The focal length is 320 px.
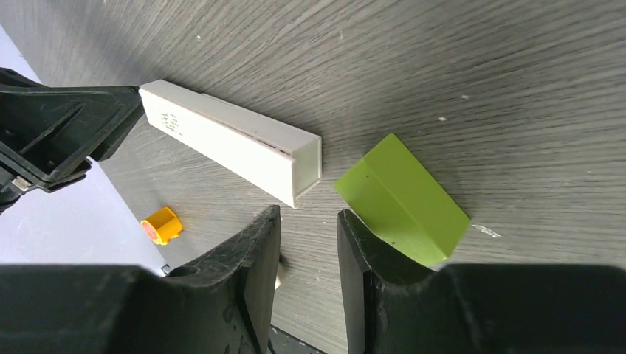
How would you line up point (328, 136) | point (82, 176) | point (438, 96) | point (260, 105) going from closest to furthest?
point (438, 96), point (328, 136), point (260, 105), point (82, 176)

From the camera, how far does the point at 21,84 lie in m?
0.24

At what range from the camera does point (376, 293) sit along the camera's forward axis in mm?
57

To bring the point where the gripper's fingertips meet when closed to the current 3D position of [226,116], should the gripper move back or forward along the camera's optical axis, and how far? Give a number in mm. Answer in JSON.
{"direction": "forward", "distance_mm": 31}

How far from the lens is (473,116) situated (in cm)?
11.0

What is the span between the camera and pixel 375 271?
0.07m

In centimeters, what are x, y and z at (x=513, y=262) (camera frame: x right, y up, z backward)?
(8.1, -3.5, -13.0)

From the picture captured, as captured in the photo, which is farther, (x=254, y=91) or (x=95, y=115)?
(x=95, y=115)

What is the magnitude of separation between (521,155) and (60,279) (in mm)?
123

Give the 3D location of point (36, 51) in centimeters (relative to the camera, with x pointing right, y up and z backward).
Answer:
(-39.5, 18.0, -44.8)

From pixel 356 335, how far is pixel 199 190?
0.880 feet

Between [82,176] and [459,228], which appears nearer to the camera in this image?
[459,228]

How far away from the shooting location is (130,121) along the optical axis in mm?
261

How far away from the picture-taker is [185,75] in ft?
0.72

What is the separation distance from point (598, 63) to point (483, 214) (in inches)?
2.51

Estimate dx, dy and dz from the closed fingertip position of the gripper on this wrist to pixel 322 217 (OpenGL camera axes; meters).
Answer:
(0.008, -0.008, -0.053)

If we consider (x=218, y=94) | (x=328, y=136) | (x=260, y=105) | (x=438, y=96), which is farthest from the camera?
(x=218, y=94)

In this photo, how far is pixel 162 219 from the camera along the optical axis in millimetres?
414

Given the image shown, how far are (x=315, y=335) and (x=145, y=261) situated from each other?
0.55 meters

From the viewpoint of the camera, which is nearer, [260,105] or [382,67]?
[382,67]

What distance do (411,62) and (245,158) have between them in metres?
0.10

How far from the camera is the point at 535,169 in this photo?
106mm

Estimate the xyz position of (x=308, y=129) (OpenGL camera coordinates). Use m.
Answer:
(-0.003, 0.026, -0.168)

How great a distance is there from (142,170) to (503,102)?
42.2cm

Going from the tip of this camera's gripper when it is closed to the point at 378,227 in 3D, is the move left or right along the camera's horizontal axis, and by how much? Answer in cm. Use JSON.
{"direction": "right", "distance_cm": 3.0}

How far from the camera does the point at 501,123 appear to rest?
106 millimetres

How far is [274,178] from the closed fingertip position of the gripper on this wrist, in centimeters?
2.6
